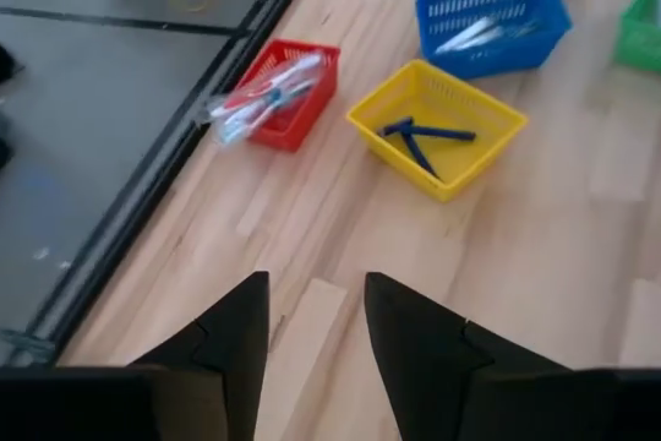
Input: How much lateral travel brings the tool tip in line with the yellow tray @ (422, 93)? (Unit: millimetres) Answer in JSON. Count right as positive.
Output: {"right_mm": 158}
Input: How far must I push the gripper forward so the fingertips line up with the yellow tray? (Unit: millimetres) Answer in JSON.
Output: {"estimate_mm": 409}
Input: To point my fingers straight at the yellow tray, up or down in my image? Answer in JSON.
Output: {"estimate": "up"}
